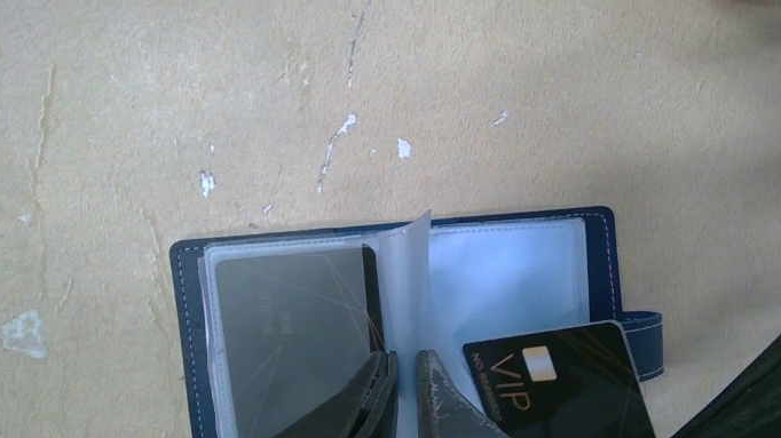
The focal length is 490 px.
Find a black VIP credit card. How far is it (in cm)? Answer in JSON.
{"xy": [554, 377], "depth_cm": 14.5}
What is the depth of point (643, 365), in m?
0.166
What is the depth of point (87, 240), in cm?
17.3
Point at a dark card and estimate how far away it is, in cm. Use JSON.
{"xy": [301, 297], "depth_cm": 16.8}
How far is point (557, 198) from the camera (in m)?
0.182
